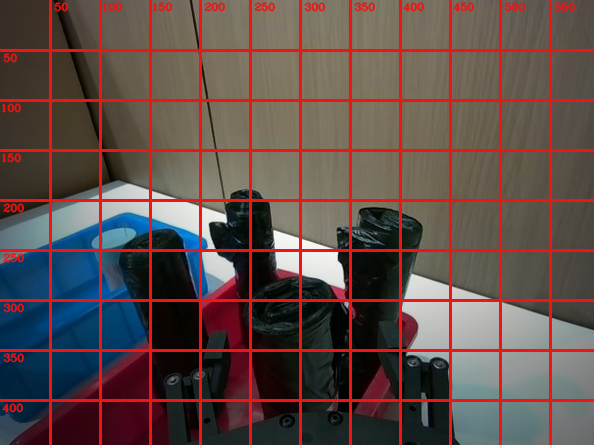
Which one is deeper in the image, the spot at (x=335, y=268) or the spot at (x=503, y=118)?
The spot at (x=335, y=268).

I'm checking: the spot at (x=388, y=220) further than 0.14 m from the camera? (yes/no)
Yes.

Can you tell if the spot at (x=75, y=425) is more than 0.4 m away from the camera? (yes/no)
No.

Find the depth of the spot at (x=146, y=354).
About 0.282 m.

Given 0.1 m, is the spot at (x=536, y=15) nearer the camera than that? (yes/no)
No.

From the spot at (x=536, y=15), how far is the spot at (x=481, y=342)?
About 0.299 m.

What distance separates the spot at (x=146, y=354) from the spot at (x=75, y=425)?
About 0.061 m.

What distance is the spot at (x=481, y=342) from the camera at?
About 0.364 m.

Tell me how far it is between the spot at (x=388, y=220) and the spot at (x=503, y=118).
About 0.186 m.

